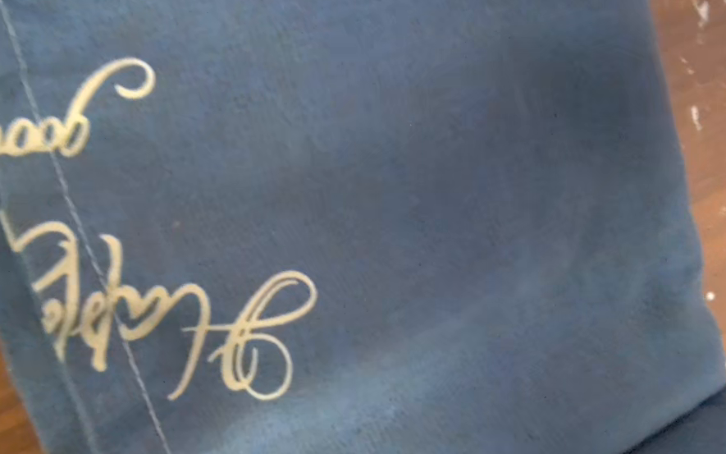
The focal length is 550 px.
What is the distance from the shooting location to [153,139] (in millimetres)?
140

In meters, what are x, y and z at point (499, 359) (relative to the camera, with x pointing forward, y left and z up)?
(0.191, -0.041, -0.041)

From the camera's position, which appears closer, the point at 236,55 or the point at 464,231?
the point at 236,55

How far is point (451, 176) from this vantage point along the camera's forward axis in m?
0.185

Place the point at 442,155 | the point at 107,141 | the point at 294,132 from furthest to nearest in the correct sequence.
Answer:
the point at 442,155
the point at 294,132
the point at 107,141

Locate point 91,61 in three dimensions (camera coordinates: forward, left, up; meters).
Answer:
(0.133, 0.069, 0.040)

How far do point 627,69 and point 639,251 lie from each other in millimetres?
59

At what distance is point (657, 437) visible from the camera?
22.5 cm

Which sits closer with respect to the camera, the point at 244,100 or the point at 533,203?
the point at 244,100

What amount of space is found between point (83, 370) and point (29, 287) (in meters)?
0.025

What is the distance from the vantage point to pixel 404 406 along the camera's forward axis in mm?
173

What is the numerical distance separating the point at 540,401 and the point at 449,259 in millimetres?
56

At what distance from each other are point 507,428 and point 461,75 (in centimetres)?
10.6

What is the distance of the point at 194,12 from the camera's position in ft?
0.484

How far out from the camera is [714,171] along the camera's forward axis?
25.9 centimetres

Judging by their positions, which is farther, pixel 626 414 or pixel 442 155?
pixel 626 414

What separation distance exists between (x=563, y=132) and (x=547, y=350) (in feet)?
0.223

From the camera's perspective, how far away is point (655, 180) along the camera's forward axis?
23.1 centimetres

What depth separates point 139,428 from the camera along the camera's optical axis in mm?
137

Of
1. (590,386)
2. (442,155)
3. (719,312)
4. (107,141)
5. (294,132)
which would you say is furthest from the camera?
(719,312)

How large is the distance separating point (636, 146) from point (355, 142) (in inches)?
4.37

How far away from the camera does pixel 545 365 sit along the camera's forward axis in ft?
0.657

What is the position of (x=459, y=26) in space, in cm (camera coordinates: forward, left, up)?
(19.0, -2.7, 5.7)
